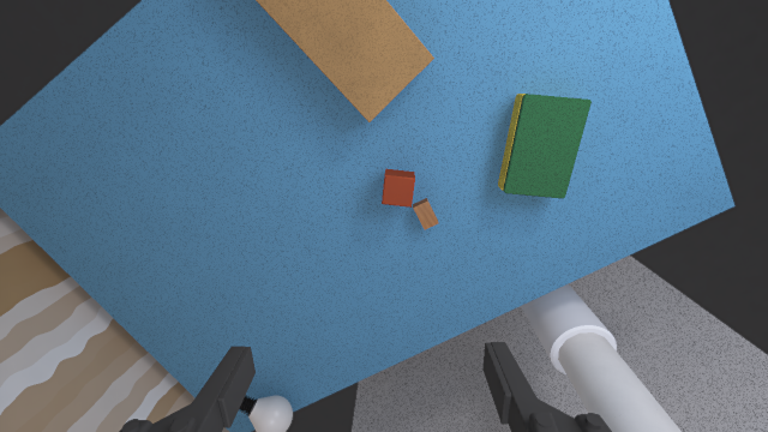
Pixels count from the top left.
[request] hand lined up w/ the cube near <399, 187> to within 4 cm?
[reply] yes
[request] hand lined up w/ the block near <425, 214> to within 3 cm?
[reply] no
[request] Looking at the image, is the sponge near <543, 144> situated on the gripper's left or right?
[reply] Right, I think.
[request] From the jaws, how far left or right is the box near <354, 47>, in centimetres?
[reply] From here, 2.5 cm left.
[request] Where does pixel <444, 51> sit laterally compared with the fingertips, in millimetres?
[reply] Just about 71 mm right.
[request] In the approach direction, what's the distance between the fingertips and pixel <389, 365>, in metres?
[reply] Pixel <389, 365>: 0.309 m.
